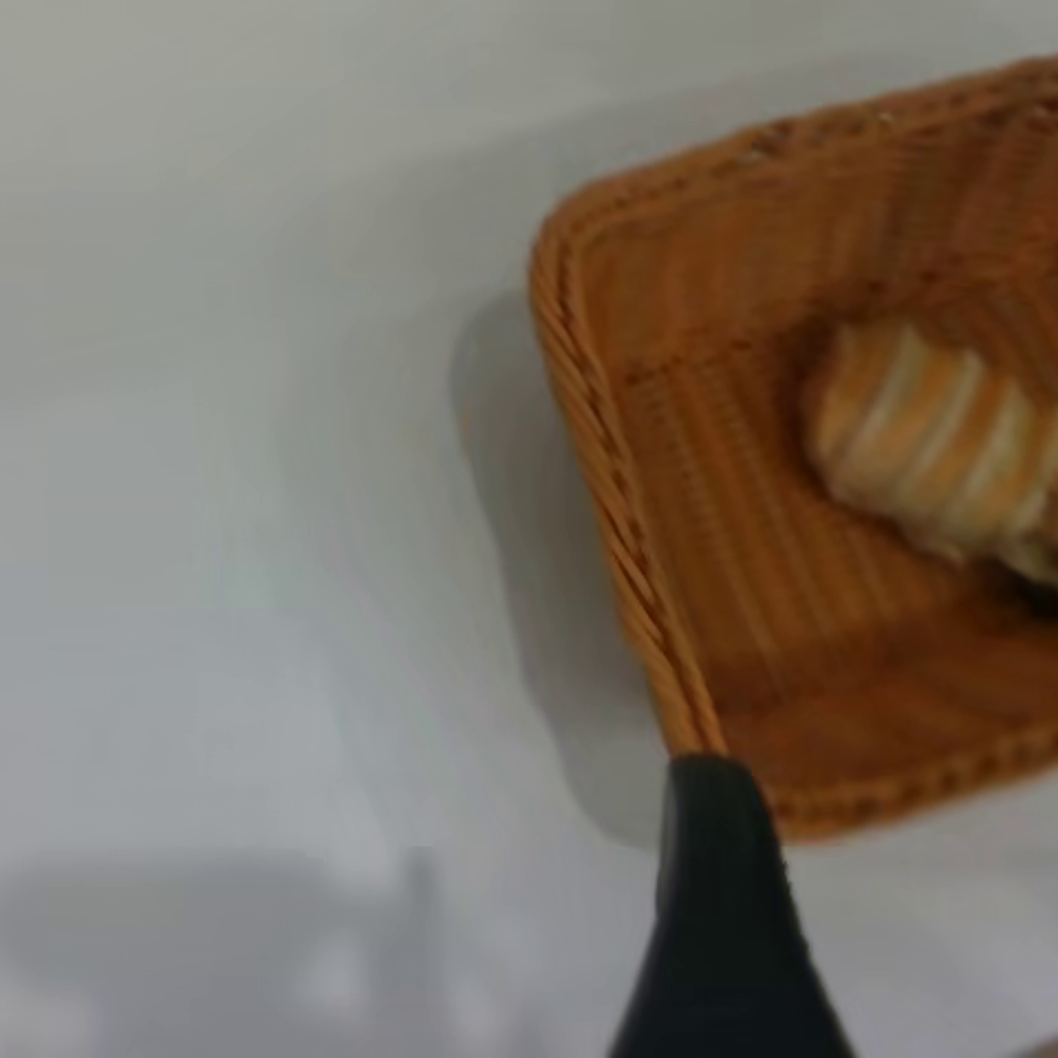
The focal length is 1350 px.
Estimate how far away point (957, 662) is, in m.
0.452
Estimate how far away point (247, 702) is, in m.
0.429
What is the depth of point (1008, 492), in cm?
42.7
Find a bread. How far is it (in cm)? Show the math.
Position in the image: (975, 463)
Opposite edges: (958, 562), (1050, 397)
Apparent span = sqrt((1050 - 958)^2 + (562 - 397)^2) = 189 px
Physical span: about 6.1 cm
Distance = focal length * physical span / apparent span = 1350 * 6.1 / 189 = 43.6 cm
